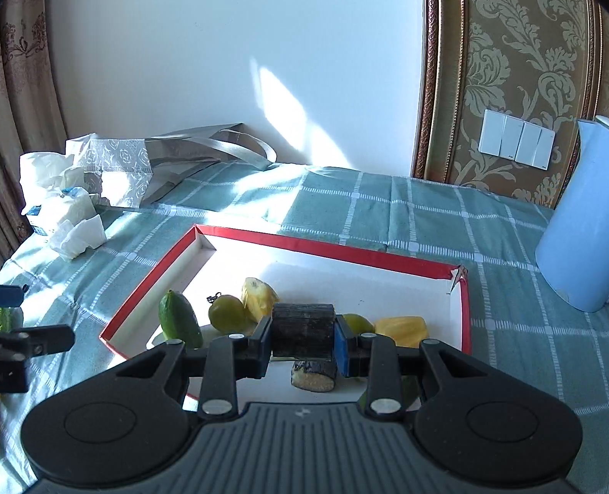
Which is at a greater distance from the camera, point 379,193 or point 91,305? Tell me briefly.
Checking point 379,193 against point 91,305, the farther from the camera turns out to be point 379,193.
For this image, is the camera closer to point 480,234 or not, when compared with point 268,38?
Yes
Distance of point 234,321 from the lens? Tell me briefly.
From where the picture was taken, point 234,321 is about 23.7 cm away.
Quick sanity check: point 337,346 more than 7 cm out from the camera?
Yes
